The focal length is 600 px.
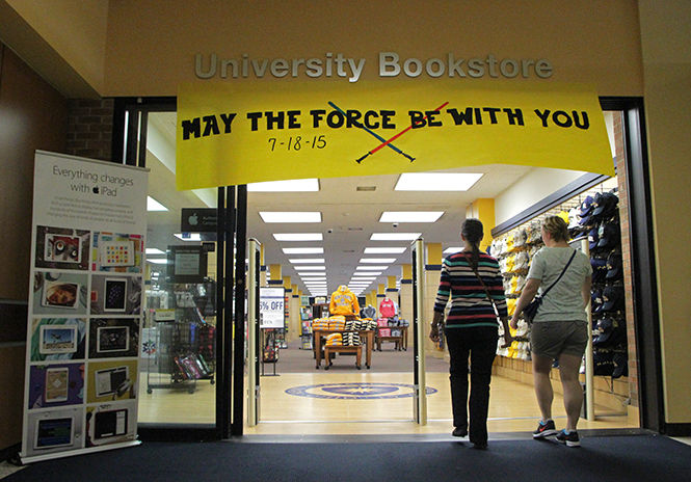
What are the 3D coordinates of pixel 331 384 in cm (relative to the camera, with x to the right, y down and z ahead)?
(-18, 194, 810)

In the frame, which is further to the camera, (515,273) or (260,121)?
(515,273)

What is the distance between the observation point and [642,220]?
15.1 feet

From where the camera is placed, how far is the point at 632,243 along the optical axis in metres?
4.68

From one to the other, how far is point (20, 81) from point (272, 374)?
677 cm

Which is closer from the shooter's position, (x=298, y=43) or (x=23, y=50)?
(x=23, y=50)

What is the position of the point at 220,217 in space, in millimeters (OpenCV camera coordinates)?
(-950, -178, 4590)

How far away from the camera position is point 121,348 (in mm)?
4047

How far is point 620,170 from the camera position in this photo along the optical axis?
4926mm

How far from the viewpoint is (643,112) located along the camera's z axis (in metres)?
4.65

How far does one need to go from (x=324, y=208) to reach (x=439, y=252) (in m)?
6.87

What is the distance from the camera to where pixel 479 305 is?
396 centimetres

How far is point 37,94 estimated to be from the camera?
4.18 m

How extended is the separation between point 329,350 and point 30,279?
710 centimetres

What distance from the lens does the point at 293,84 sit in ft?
15.0

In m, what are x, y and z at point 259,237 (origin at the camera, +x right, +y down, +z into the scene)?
(-2.26, -0.10, 15.80)

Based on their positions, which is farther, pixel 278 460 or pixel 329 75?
pixel 329 75

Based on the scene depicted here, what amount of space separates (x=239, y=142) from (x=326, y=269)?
2110 cm

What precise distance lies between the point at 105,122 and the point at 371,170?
2068mm

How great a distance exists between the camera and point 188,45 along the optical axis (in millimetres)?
4625

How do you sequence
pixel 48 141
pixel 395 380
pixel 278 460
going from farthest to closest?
pixel 395 380, pixel 48 141, pixel 278 460

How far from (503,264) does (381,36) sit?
535 cm

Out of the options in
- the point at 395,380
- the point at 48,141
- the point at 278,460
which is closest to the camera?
the point at 278,460
